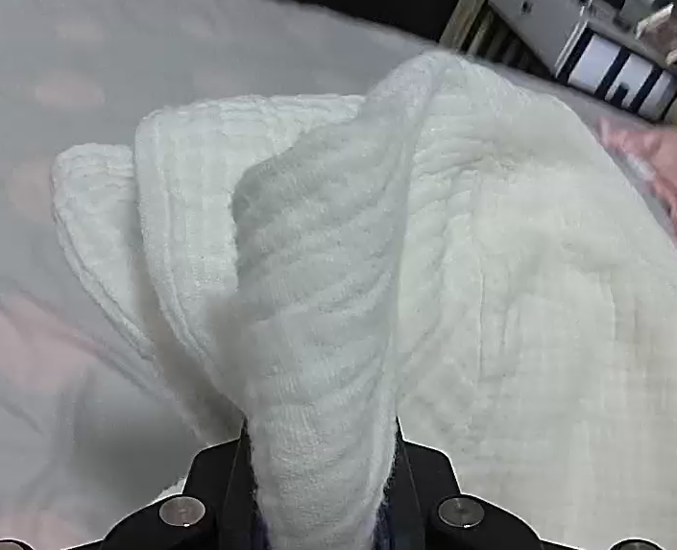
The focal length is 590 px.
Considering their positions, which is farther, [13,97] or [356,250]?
[13,97]

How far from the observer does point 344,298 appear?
91 millimetres

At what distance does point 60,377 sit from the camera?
329 millimetres

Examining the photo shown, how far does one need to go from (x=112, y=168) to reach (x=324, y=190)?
0.082 metres

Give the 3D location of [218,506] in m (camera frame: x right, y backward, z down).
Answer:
(-0.018, -0.084, 0.035)

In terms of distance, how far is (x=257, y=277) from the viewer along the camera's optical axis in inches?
3.61

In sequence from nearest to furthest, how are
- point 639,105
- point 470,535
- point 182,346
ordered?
point 470,535 < point 182,346 < point 639,105

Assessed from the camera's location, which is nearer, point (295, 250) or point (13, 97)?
point (295, 250)

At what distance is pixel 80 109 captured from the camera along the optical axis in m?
0.505

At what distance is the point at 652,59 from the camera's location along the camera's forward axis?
48.23 inches

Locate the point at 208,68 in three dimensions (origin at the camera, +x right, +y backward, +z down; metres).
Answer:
(-0.147, -0.637, -0.234)

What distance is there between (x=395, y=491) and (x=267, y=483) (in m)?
0.020

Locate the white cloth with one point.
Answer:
[511,267]

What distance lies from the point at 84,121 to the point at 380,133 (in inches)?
18.95

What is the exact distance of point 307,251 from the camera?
0.090 metres

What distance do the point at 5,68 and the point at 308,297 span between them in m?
0.573

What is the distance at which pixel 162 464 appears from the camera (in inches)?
12.67

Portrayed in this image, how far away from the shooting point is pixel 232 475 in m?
0.091
